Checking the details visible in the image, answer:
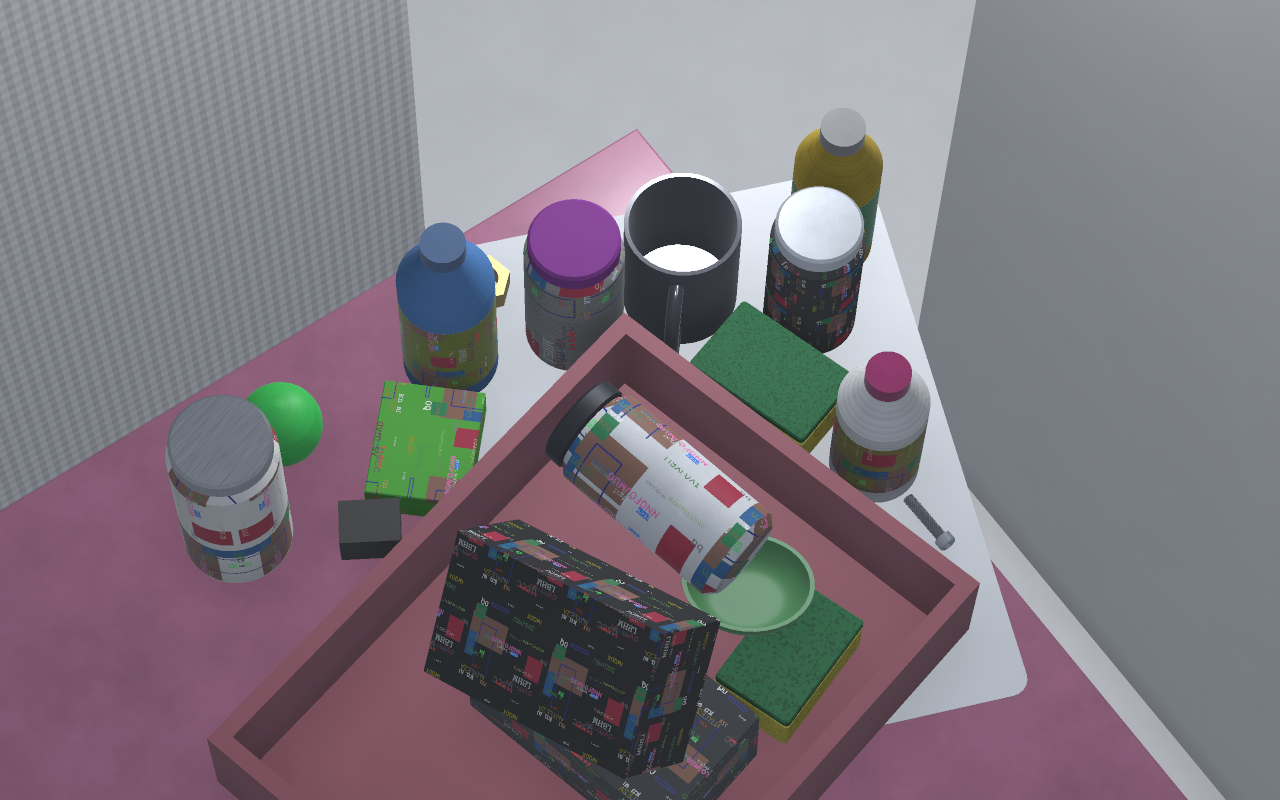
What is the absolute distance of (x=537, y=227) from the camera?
233.9 cm

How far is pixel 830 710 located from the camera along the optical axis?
7.628 ft

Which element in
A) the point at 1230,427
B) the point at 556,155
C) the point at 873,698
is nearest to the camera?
the point at 873,698

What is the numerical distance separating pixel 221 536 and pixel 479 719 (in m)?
0.20

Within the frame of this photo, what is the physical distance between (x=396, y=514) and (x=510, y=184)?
3.753 feet

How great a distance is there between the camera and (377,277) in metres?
3.23

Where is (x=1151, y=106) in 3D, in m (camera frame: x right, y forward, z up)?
(0.369, 2.583, 0.212)

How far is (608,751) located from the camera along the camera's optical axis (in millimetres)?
2155

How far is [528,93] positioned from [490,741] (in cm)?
130.9

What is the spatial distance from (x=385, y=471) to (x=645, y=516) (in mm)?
203

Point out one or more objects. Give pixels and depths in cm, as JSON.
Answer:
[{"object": "bolt", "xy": [930, 523], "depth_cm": 238.0}, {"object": "bowl", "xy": [761, 593], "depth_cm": 231.8}]

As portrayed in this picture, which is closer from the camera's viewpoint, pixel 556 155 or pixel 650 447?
pixel 650 447

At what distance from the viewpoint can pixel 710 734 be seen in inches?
88.28

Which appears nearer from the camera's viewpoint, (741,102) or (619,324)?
(619,324)

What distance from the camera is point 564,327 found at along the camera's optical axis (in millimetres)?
2376

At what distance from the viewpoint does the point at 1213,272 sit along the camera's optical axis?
264.1 centimetres

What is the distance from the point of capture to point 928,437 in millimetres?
2419

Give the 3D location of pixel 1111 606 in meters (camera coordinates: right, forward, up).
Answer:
(0.418, 3.176, -0.183)
